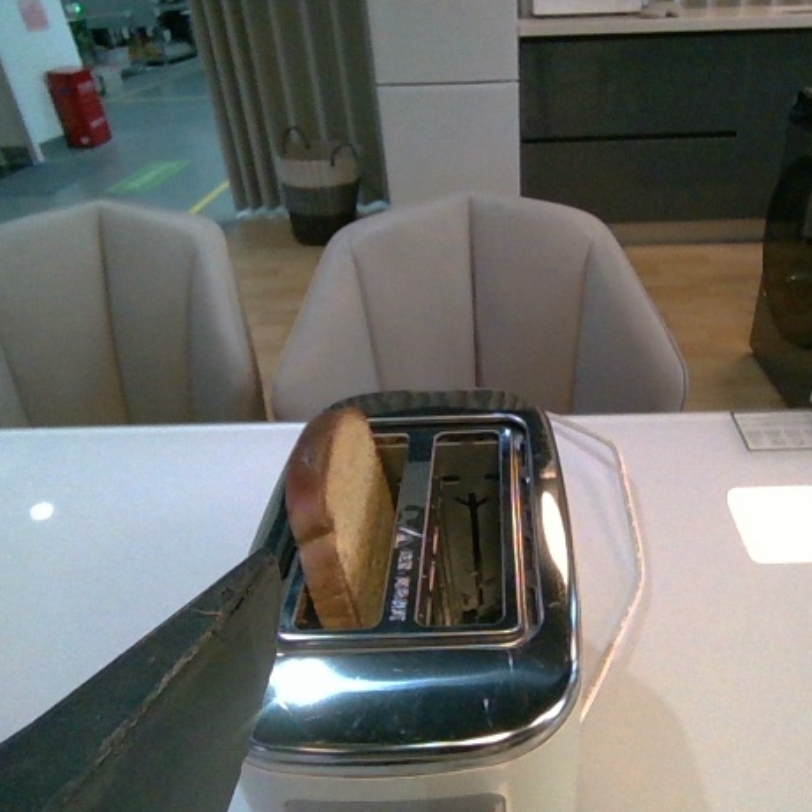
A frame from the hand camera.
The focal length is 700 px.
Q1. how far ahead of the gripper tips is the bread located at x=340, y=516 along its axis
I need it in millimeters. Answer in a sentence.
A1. Projected onto the approach axis, the distance from the fingertips to the bread located at x=340, y=516 comes to 172 millimeters.

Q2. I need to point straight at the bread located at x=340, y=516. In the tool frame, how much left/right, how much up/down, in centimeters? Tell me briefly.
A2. Move the gripper 8.3 centimeters left and 12.2 centimeters down.

